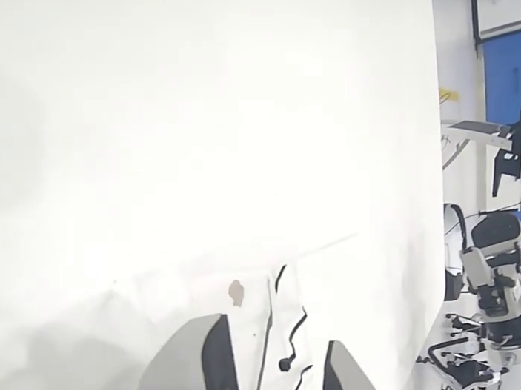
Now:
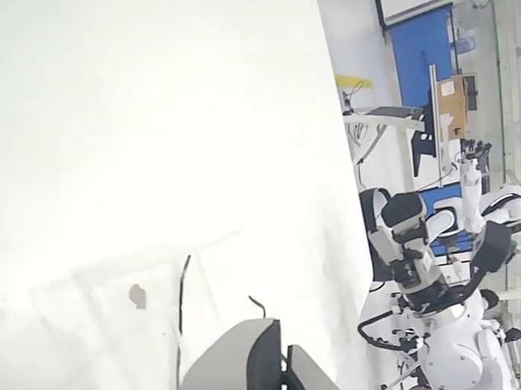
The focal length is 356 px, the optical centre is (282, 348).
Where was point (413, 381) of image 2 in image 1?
out of view
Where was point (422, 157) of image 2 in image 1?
[503, 177]
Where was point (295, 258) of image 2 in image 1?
[379, 271]
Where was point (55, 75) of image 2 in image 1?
[194, 55]
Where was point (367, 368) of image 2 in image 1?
[411, 388]
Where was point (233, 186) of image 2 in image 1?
[335, 190]
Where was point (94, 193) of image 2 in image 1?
[212, 183]
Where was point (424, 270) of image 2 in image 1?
[513, 300]
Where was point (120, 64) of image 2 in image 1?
[252, 51]
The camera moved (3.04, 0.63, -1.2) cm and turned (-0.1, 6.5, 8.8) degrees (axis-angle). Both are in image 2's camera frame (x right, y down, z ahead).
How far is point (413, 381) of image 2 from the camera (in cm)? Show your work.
Match in image 1: out of view, so can't triangulate
Depth ≈ 339.3 cm
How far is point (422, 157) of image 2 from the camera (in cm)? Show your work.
Match in image 1: (503, 177)
Lens distortion: too large to triangulate
Depth ≈ 225.8 cm
